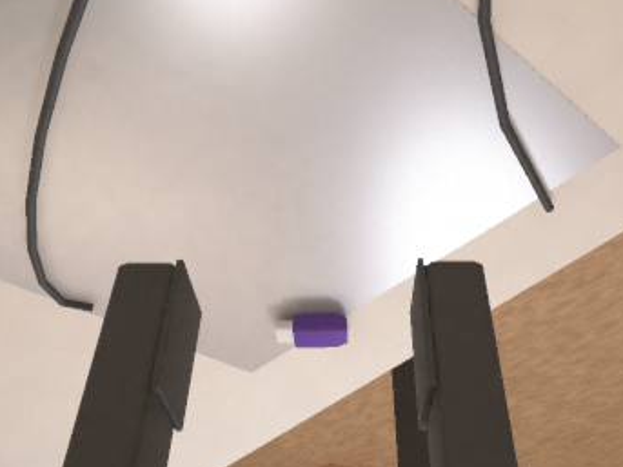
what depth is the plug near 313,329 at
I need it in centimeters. It's about 34.2 cm away.
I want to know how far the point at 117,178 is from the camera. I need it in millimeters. Looks like 270 mm.
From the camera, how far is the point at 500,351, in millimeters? 2171 mm, roughly.
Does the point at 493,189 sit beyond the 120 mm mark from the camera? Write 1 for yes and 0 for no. 1
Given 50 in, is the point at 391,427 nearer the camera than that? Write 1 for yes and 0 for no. 0
